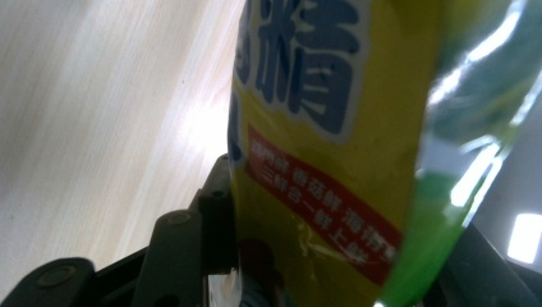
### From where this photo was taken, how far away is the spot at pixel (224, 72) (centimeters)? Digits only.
28.9

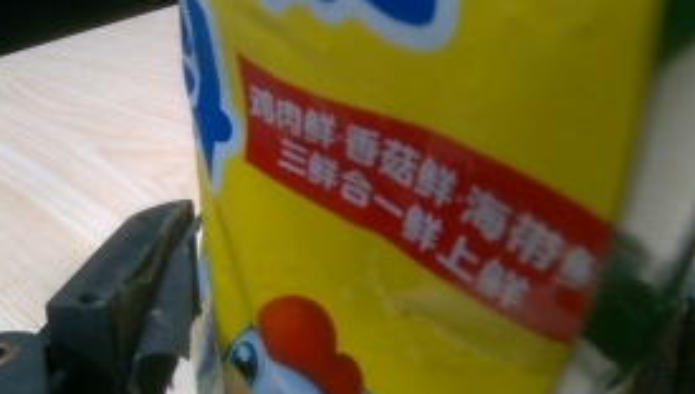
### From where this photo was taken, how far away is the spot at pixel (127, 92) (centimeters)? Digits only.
39.7

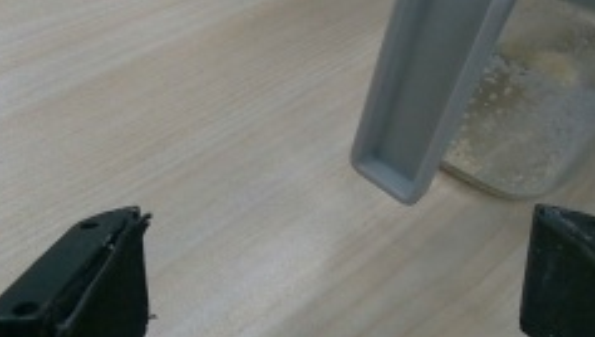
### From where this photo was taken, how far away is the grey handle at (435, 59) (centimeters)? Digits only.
11.9

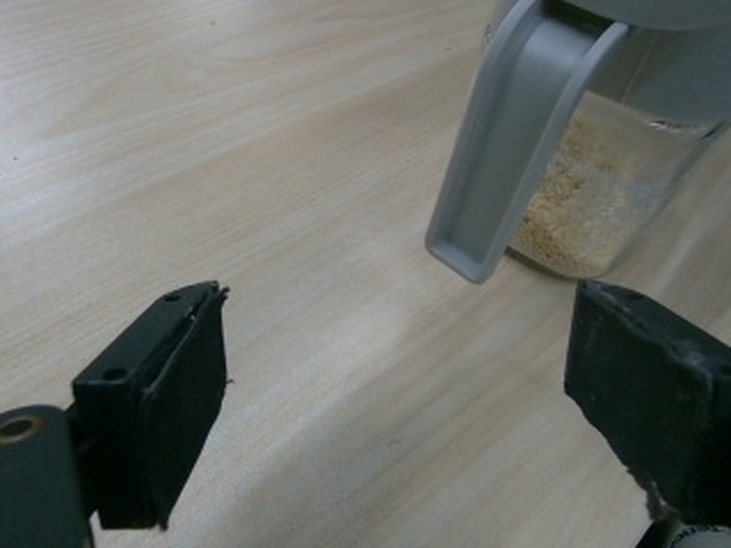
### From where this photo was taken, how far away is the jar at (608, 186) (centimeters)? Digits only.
14.5

